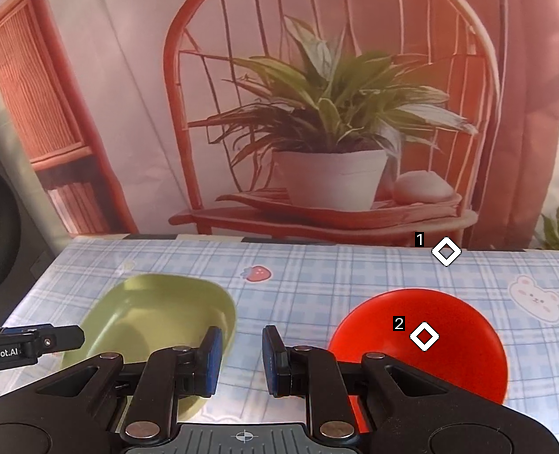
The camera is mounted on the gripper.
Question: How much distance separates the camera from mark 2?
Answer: Looking through the camera, mark 2 is about 21.1 centimetres away.

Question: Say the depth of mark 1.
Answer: The estimated depth of mark 1 from the camera is 33.5 centimetres.

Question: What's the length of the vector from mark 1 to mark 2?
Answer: The segment joining mark 1 and mark 2 has a length of 15.7 centimetres.

